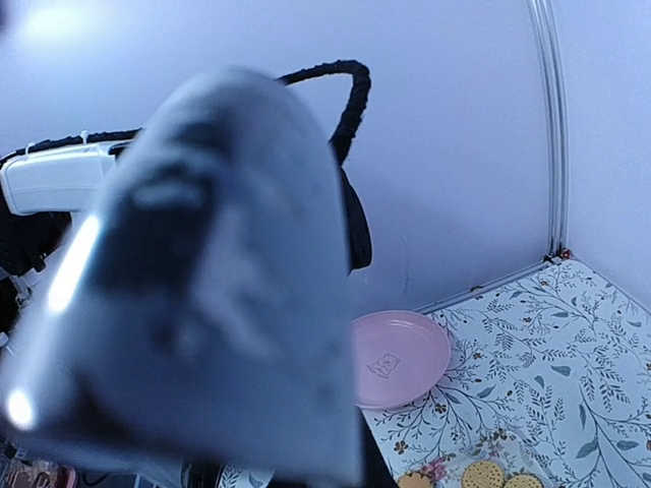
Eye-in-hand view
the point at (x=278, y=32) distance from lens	43.4 cm
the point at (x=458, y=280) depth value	64.9 cm
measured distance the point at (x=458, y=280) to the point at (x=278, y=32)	54.4 cm
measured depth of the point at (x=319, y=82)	47.3 cm
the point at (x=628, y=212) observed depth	42.5 cm
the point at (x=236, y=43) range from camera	43.3 cm
